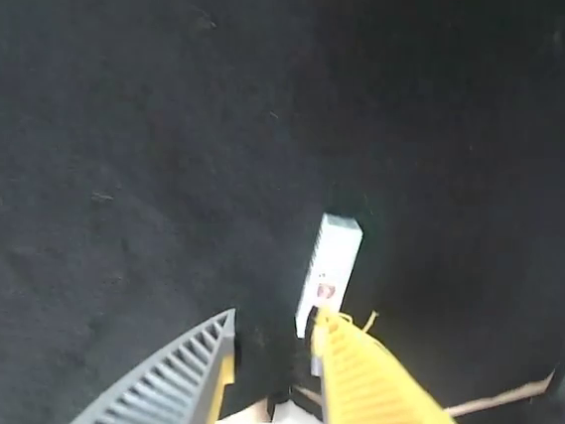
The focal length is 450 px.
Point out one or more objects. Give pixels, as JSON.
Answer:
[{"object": "eraser", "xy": [332, 261]}]

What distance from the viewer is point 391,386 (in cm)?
9.7

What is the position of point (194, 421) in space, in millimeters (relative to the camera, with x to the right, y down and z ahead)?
(-17, 41, 88)

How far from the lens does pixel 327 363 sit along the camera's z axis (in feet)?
0.37

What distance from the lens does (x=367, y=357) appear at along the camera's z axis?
4.33 inches

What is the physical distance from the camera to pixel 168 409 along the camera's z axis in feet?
0.29

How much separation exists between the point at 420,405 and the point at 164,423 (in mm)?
50

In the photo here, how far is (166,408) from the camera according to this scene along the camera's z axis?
8.7cm

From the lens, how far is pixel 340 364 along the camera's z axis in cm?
11.1

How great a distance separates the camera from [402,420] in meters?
0.09

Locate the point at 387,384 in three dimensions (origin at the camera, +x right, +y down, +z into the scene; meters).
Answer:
(0.023, 0.037, 0.098)

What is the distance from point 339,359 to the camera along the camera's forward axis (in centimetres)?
11.3

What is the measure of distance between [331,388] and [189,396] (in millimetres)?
32
